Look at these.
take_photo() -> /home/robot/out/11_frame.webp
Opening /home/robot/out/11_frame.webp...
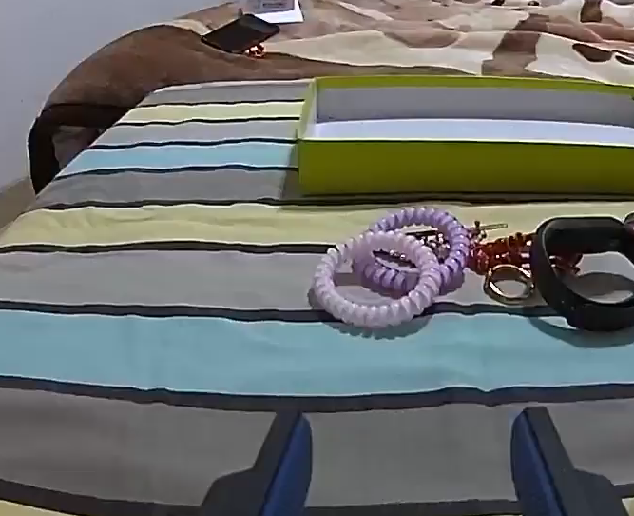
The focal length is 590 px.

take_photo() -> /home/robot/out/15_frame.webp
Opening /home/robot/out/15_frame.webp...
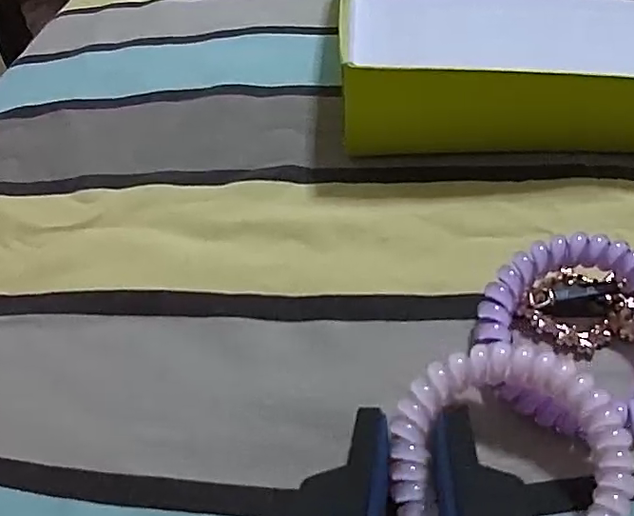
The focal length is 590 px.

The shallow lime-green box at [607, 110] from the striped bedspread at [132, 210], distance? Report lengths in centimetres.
15.6 cm

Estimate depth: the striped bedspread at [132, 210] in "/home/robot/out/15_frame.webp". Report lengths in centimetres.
18.3 cm

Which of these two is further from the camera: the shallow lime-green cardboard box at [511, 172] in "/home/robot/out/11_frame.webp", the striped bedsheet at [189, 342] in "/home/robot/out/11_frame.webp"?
The shallow lime-green cardboard box

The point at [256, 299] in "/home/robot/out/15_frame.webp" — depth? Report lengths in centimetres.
15.5 cm

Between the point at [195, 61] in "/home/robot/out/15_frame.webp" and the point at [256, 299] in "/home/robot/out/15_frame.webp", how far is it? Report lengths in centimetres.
13.6 cm

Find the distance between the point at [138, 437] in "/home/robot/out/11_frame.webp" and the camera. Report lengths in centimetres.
18.6 cm

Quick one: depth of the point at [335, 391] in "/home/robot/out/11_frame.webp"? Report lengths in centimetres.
20.2 cm

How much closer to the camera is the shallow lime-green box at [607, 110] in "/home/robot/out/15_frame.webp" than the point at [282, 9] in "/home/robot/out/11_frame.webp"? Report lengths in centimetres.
92.3 cm

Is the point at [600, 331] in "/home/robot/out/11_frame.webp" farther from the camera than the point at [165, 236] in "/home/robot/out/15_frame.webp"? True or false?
True

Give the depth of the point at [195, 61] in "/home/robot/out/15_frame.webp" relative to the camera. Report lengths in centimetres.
24.3 cm

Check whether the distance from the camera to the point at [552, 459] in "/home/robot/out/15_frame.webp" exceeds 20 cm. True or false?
False

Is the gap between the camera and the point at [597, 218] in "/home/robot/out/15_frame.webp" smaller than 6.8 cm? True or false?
False

